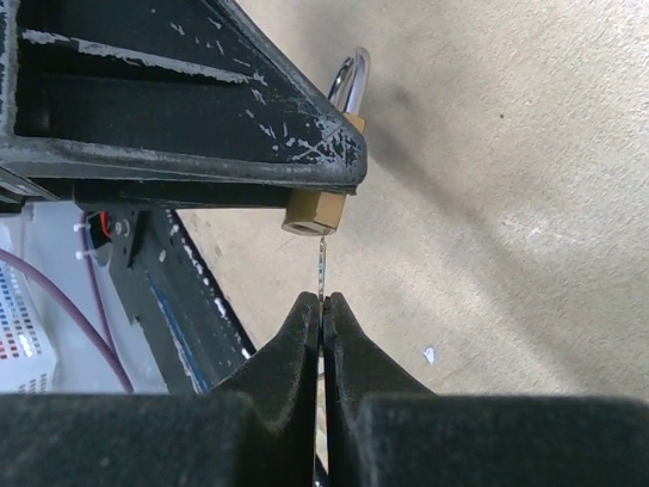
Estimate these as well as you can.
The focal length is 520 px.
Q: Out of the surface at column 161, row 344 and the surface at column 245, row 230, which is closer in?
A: The surface at column 245, row 230 is closer to the camera.
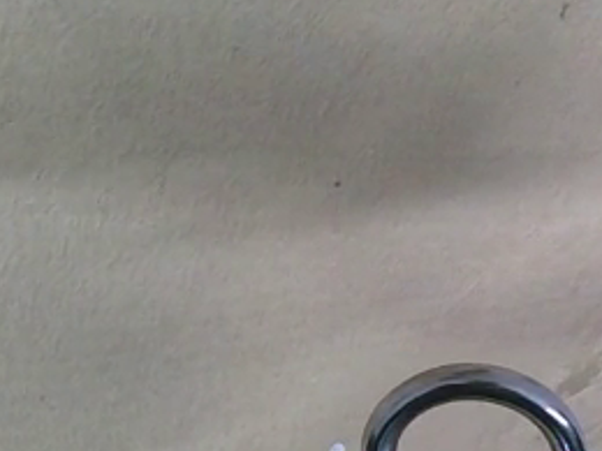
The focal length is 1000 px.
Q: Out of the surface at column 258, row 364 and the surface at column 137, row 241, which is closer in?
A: The surface at column 137, row 241 is closer to the camera.
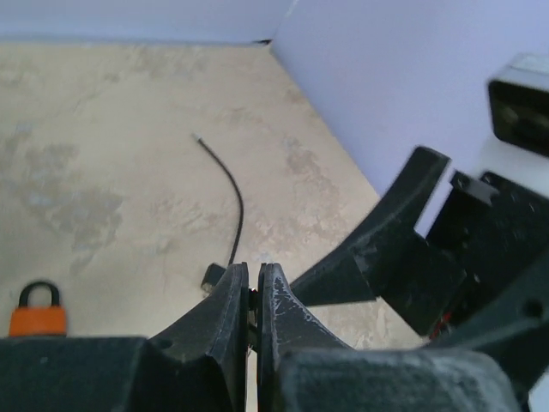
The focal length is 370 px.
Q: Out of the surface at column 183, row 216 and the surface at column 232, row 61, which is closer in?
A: The surface at column 183, row 216 is closer to the camera.
